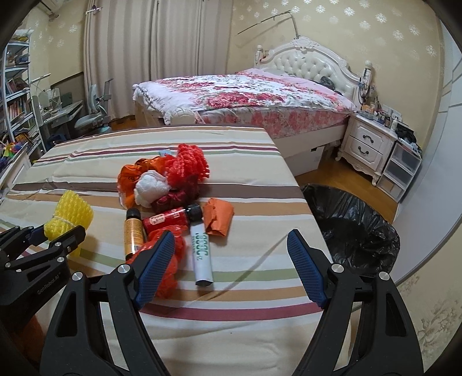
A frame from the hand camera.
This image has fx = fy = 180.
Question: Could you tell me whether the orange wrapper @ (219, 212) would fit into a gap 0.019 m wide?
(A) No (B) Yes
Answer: A

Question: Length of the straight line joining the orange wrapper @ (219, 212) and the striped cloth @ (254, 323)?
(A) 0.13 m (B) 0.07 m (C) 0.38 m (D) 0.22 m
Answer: A

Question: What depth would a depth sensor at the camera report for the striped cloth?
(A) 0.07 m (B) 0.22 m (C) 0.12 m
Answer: C

